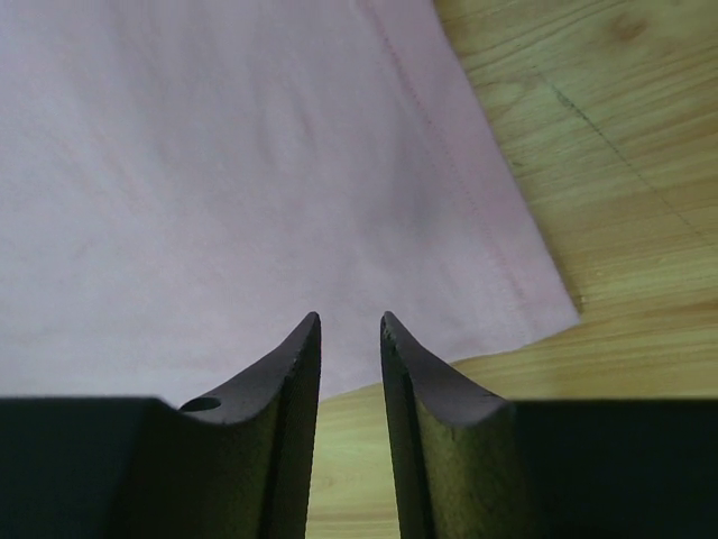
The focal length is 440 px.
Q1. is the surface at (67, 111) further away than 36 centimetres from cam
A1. No.

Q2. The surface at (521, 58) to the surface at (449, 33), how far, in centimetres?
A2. Roughly 2.4 centimetres.

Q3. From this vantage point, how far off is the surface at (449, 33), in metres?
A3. About 0.135 metres.

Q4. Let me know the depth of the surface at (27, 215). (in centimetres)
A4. Approximately 20.0 centimetres.

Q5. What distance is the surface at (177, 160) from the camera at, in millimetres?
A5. The camera is 173 millimetres from the surface at (177, 160).

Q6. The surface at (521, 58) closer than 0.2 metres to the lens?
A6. Yes.

